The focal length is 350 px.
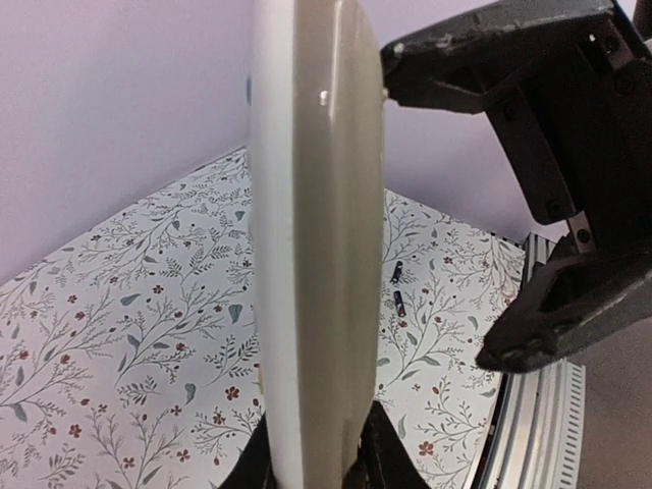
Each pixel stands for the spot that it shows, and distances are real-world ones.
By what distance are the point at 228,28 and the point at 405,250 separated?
2.000 ft

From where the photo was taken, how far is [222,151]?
0.82m

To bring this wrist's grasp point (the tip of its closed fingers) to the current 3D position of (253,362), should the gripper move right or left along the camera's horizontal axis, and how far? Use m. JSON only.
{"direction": "left", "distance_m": 0.085}

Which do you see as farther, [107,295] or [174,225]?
[174,225]

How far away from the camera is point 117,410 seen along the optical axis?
31.7 centimetres

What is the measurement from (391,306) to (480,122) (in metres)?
0.41

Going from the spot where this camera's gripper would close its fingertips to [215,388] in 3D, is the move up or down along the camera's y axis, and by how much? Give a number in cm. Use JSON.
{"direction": "down", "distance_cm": 12.0}

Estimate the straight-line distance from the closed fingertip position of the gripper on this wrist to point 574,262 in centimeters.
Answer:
9.4

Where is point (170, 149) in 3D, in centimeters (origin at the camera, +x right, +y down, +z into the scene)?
(-32.4, -19.3, 67.5)

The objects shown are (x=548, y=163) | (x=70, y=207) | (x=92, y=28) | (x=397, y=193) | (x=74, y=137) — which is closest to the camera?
(x=548, y=163)

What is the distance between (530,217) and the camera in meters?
0.66

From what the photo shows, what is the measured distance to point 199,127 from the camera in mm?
723

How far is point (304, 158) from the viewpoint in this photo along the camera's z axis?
45 mm

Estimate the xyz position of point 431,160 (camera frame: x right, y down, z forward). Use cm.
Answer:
(23.5, -17.2, 71.7)

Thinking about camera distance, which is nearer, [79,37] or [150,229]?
[79,37]

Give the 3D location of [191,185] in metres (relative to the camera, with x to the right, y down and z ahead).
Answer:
(-0.276, -0.113, 0.688)

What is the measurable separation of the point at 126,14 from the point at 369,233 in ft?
2.10

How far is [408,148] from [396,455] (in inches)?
28.85

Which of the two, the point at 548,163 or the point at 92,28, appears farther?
the point at 92,28

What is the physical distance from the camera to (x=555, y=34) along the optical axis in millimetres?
65

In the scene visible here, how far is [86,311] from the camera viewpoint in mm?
412

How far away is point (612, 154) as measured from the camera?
8.9cm

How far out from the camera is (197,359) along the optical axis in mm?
390

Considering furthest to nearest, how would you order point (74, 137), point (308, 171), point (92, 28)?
1. point (74, 137)
2. point (92, 28)
3. point (308, 171)

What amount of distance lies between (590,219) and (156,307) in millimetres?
485

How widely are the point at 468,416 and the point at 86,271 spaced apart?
590mm

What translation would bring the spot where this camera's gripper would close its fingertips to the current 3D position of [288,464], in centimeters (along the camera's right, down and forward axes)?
(-0.7, -1.0, -3.8)
